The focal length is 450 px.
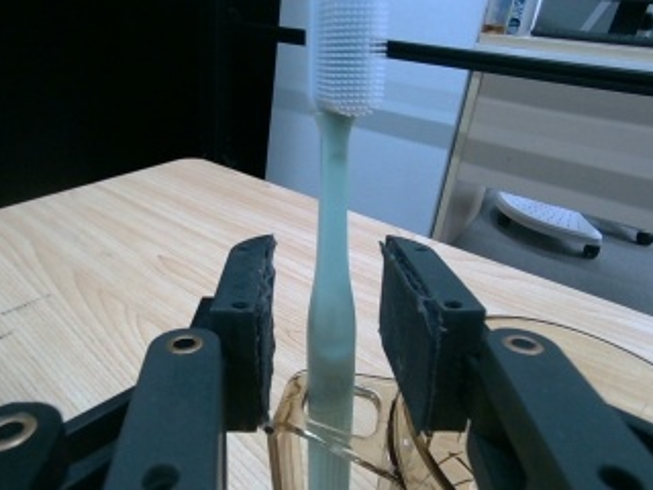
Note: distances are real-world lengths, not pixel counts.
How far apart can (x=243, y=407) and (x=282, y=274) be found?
0.821ft

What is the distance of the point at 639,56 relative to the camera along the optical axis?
106.6 cm

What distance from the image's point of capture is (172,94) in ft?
5.02

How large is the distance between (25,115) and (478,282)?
1358mm

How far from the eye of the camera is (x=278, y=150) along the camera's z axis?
1.70 metres

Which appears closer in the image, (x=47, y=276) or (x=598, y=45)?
(x=47, y=276)

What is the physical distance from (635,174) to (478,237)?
0.67 meters

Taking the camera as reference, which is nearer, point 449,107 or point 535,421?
point 535,421

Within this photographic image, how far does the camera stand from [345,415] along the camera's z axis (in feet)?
0.31

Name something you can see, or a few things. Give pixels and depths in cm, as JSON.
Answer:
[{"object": "amber cup", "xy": [382, 423], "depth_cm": 9.3}]

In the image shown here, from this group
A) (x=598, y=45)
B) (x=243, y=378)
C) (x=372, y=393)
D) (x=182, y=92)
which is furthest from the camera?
(x=182, y=92)

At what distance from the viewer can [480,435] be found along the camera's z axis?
0.07 meters

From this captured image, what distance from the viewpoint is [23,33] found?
43.88 inches

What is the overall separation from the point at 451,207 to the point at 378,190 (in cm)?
25.4

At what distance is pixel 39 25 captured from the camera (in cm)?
113.6

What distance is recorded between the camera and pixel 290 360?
0.25 m

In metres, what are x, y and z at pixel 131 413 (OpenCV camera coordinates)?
(-0.024, 0.021, 0.053)

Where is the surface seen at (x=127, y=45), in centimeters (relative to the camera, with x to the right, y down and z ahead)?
(-62.7, -62.8, 134.5)
